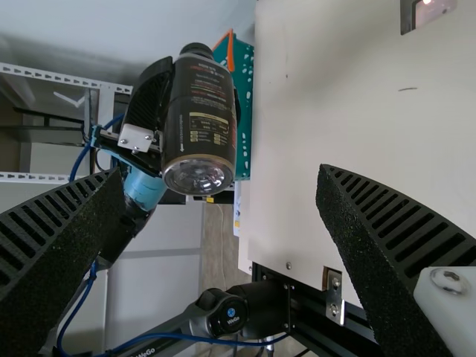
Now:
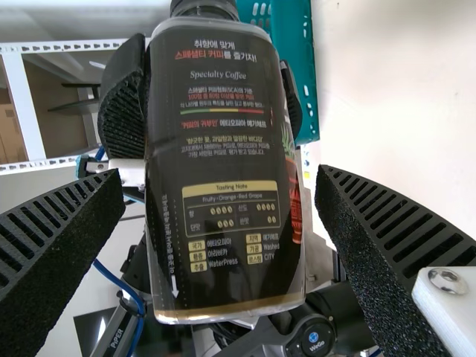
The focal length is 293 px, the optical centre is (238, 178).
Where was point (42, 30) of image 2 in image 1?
[12, 56]
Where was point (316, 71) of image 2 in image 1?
[252, 124]
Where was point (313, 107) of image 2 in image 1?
[247, 149]
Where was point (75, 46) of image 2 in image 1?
[46, 76]
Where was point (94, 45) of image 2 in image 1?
[65, 79]
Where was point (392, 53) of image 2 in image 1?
[298, 115]
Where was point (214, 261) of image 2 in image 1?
[202, 137]
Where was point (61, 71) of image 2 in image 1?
[17, 95]
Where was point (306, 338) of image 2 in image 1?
[225, 312]
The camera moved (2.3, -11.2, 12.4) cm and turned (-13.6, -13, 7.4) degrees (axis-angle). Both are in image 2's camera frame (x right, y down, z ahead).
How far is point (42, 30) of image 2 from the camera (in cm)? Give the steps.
In image 1: (12, 56)
Lens distortion: small
Without the rotation = (12, 56) rotated by (13.6, 13, -7.4) degrees = (68, 17)
Disparity in x = 68 - 42 = 26 px
Pixels from centre = 68 - 238 = -170 px
Depth = (focal length * move right - pixels from centre * move ahead) / disparity = (293 * 2.3 - (-170) * 12.4) / 26 = (673.9 - (-2108)) / 26 = 2781.9 / 26 = 107.0 cm
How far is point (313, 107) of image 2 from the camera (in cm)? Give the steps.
In image 1: (247, 149)
Lens distortion: small
Without the rotation = (247, 149) rotated by (13.6, 13, -7.4) degrees = (309, 68)
Disparity in y = 68 - 107 = -39 px
Pixels from centre = 68 - 178 = -110 px
Depth = (focal length * move down - pixels from centre * move ahead) / disparity = (293 * (-11.2) - (-110) * 12.4) / (-39) = (-3281.6 - (-1364)) / (-39) = -1917.6 / (-39) = 49.2 cm
